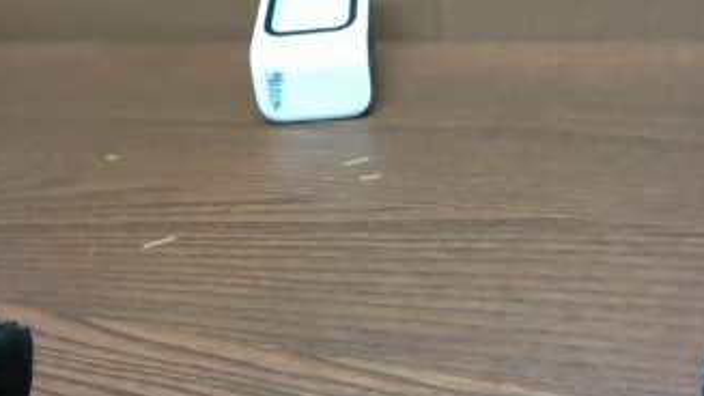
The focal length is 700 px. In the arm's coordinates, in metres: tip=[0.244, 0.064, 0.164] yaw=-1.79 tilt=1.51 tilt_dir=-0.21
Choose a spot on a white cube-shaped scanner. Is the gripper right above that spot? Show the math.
White cube-shaped scanner: at (313, 26)
Where the gripper would land: below the image
Offset right in the image ≈ -0.055 m
Offset up in the image ≈ 0.429 m
Image right, in the arm's axes = (cos(yaw), sin(yaw)) = (cos(-1.79), sin(-1.79)) = (-0.217, -0.976)
Image up, in the arm's axes = (-sin(yaw), cos(yaw)) = (0.976, -0.217)
Move = offset right · image right + offset up · image up = -0.055 · (-0.217, -0.976) + 0.429 · (0.976, -0.217) = (0.431, -0.039) m
New position = tip + move = (0.244, 0.064) + (0.431, -0.039) = (0.675, 0.025) m
Length of the move = √(0.431² + (-0.039)²) = 0.433 m
Lined up (within 0.02 m)? 0.433 ≥ 0.02, so no
